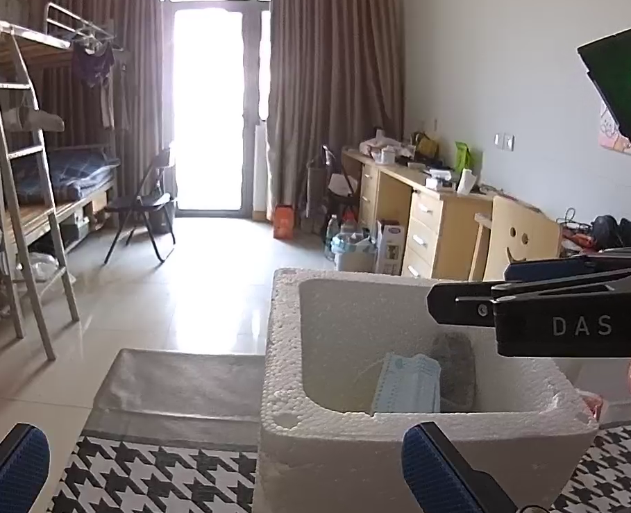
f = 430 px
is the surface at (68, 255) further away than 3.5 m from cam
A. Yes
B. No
B
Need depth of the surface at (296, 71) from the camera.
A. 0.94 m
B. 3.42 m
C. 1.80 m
B
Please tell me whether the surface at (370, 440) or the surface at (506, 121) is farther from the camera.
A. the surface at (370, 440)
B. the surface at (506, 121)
B
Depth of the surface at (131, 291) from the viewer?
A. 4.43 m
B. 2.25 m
B
